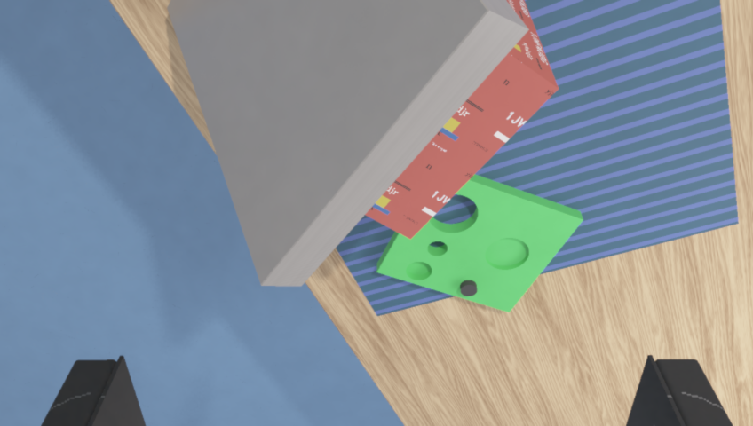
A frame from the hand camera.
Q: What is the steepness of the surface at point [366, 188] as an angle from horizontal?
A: 29 deg
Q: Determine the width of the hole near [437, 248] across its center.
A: 2 centimetres
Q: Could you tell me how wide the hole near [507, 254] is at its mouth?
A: 4 centimetres
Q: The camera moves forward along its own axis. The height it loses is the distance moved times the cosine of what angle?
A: 40 deg
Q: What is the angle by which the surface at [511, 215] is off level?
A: 0 deg
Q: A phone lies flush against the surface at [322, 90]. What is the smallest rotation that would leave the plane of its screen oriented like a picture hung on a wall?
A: 29 deg
